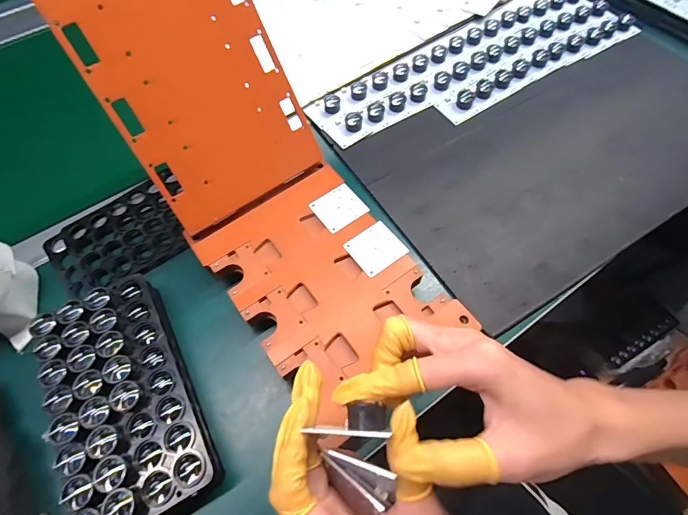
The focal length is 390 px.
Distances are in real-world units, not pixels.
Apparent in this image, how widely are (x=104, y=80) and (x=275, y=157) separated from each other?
0.158m

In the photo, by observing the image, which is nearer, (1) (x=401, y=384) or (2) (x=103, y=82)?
(1) (x=401, y=384)

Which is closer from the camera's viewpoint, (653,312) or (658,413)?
(658,413)

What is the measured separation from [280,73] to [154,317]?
25.8cm

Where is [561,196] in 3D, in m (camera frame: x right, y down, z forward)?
(0.244, -0.070, 0.445)

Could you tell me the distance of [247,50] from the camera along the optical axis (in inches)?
13.91

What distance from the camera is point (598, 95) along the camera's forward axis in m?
0.513

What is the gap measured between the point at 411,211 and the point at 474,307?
0.405 ft

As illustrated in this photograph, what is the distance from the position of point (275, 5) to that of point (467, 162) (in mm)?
407

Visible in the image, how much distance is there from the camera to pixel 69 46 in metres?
0.293

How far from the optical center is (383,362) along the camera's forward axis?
0.238m

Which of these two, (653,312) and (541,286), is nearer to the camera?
(541,286)

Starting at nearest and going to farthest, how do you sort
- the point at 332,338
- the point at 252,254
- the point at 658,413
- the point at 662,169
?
the point at 658,413 < the point at 332,338 < the point at 252,254 < the point at 662,169

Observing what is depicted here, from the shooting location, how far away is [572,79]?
51.6 centimetres

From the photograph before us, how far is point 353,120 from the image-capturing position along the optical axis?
0.473 meters

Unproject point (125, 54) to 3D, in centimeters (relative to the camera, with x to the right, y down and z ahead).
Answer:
(-18.0, -16.7, 30.9)

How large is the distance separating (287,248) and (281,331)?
0.272 feet

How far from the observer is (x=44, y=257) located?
1.353 ft

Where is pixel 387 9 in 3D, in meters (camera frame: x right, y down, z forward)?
(0.068, -0.388, 0.598)

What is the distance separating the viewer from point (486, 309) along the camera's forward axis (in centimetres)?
38.2

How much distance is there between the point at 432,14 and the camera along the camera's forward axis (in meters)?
0.596

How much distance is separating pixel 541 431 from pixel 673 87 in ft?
1.808

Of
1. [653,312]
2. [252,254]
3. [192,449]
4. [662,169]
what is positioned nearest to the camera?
[192,449]
